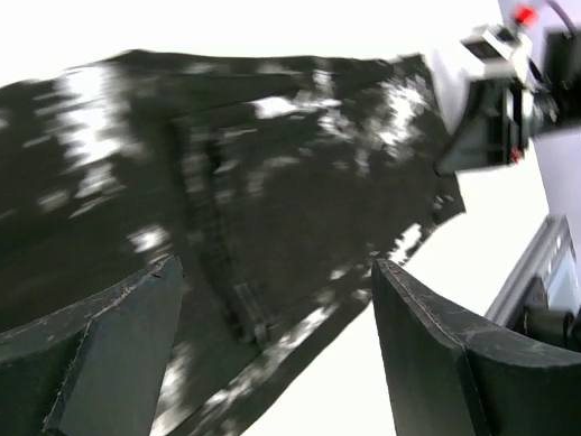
Q1. Depth reading at point (367, 103)? [inches] No need to be exact. Number only.
A1. 17

Q2. For this image, determine the depth of point (55, 181). [inches] No need to be exact. Number only.
A2. 8

Q3. how far between point (43, 346) and point (99, 109)
[inches] No need to be exact. Number only.
A3. 8

Q4. Quick one: depth of point (408, 59)? [inches] No need to be exact. Number only.
A4. 19

Q5. Find the depth of point (99, 109). [inches] No need to be exact. Number only.
A5. 9

Q6. Point (367, 103) is how far from point (55, 181)? [inches] No need to be exact. Number only.
A6. 12

